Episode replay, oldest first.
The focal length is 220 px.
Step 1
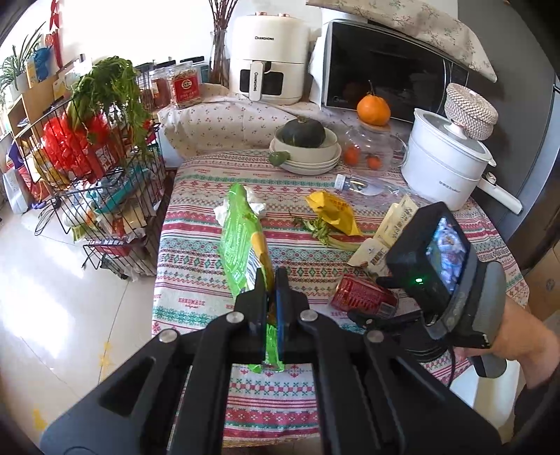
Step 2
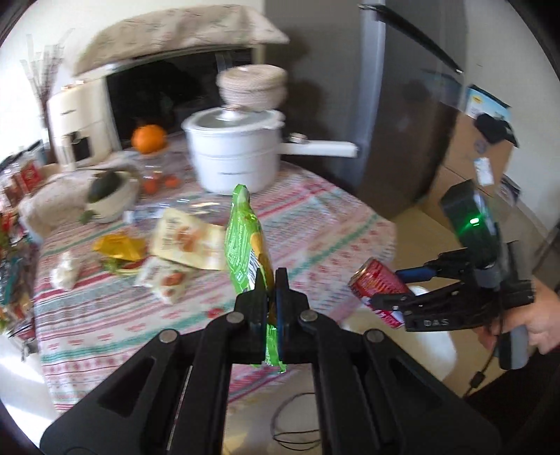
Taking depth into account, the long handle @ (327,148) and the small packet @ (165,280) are 47.1 cm apart.
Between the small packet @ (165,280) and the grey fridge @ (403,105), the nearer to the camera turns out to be the small packet.
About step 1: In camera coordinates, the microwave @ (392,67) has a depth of 37.1 cm.
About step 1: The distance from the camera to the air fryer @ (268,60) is 46.8 cm.
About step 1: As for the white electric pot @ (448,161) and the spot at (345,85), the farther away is the spot at (345,85).
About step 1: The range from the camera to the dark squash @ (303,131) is 43.9 cm.
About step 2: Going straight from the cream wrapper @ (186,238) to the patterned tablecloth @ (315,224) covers 26.1 cm.
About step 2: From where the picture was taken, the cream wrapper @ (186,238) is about 37.3 cm away.
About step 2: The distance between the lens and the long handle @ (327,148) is 51.7 cm.
